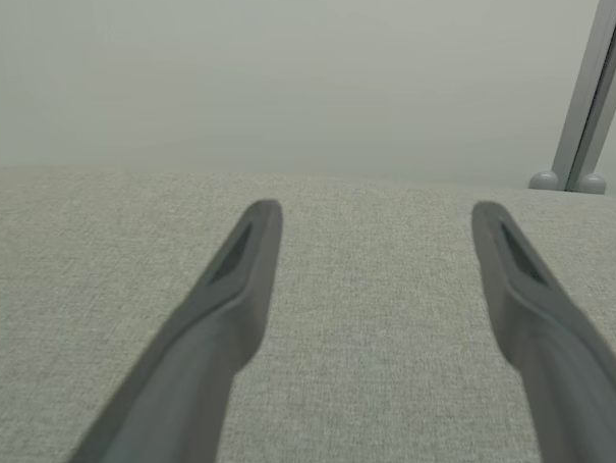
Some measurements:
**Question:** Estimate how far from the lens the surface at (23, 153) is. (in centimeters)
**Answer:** 79.2 cm

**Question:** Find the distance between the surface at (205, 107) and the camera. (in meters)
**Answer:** 0.703 m

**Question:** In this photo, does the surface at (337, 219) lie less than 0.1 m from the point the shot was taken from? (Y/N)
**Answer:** N

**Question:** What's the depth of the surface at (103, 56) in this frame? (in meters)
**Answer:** 0.684 m

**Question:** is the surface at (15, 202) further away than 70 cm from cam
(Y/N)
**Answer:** N

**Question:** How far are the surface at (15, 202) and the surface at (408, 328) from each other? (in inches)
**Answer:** 11.9 in

